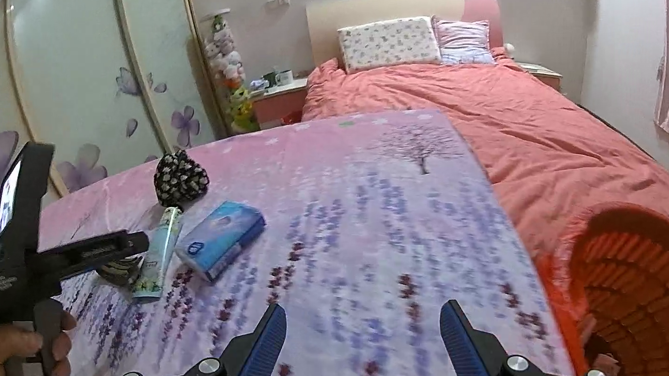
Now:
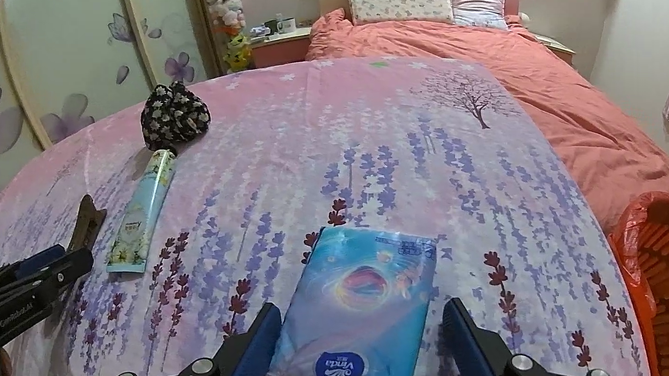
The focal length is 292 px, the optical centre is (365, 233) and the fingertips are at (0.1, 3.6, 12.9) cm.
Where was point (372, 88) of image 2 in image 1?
[336, 148]
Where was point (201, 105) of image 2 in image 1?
[201, 170]
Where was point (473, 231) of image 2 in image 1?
[393, 260]
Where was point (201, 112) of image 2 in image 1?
[202, 176]
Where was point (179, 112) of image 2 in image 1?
[183, 176]
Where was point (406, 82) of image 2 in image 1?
[365, 139]
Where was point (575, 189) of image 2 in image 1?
[501, 216]
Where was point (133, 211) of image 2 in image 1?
[151, 253]
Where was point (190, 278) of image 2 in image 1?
[193, 300]
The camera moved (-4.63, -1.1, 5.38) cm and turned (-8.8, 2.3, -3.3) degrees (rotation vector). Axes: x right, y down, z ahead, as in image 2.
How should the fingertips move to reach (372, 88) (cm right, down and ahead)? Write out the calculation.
Match in image 1: (336, 148)
Lens distortion: small
With the camera's turn undone = (336, 148) rotated by (8.8, -2.3, 3.3) degrees = (329, 94)
Parallax in x = 329 − 372 = -43 px
Pixels from centre = 329 − 365 = -36 px
Depth = (focal length × move right − pixels from centre × move ahead) / parallax = (292 × (-4.63) − (-36) × 5.38) / (-43) = (-1351.96 − (-193.68)) / (-43) = -1158.28 / (-43) = 26.9 cm
Right of the camera ≈ 0.7 cm
Down from the camera ≈ -14.7 cm
From the fingertips = (right, down, depth) − fingertips = (0.7, -14.7, 26.9) − (0.1, 3.6, 12.9) = (0.6, -18.3, 14.0) cm
Would the fingertips close on that exact spot? no
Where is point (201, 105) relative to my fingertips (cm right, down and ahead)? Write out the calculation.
Match in image 1: (201, 170)
Lens distortion: too large to triangulate
Depth by eye ≈ 21.5 cm
Right of the camera ≈ -14.7 cm
Down from the camera ≈ -11.6 cm
From the fingertips = (right, down, depth) − fingertips = (-14.7, -11.6, 21.5) − (0.1, 3.6, 12.9) = (-14.8, -15.2, 8.6) cm
Would the fingertips close on that exact spot? no
